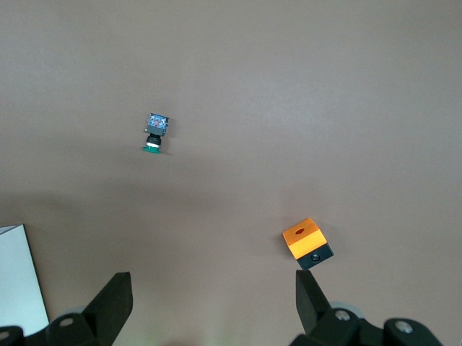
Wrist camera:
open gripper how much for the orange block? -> ~72 mm
